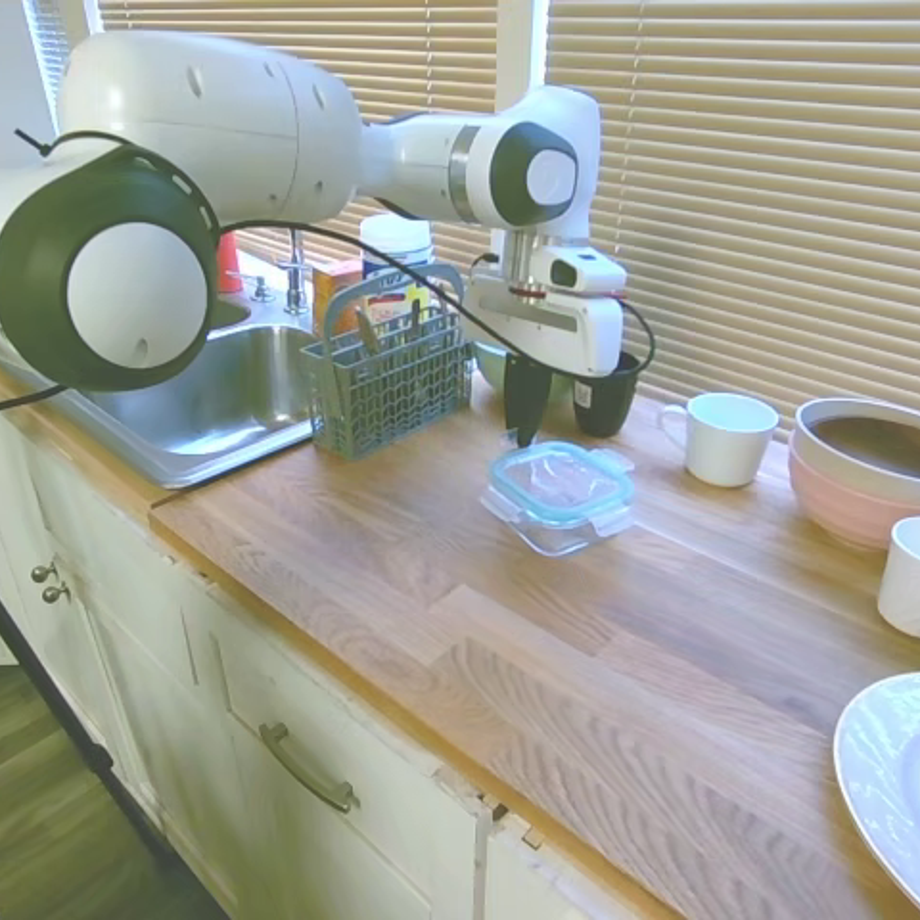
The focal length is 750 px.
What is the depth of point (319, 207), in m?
0.478
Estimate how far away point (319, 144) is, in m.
0.447
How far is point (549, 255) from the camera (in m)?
0.699
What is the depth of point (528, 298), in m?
0.738
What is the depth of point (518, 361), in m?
0.789
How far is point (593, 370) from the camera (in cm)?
70.6
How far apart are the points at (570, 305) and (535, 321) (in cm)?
5.3
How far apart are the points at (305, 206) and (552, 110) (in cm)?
29.3
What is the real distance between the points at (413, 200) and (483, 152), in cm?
9.6
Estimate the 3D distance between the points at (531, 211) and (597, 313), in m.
0.113
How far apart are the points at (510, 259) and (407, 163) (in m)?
0.134
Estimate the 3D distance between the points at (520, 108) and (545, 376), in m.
0.258
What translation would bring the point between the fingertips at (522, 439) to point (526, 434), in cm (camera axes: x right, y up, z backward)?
0.3, 0.6, 1.4
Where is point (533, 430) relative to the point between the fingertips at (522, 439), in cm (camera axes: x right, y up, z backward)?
1.2, 1.0, 0.9
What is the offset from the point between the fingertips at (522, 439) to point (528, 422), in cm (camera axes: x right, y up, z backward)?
0.4, 1.8, 2.2
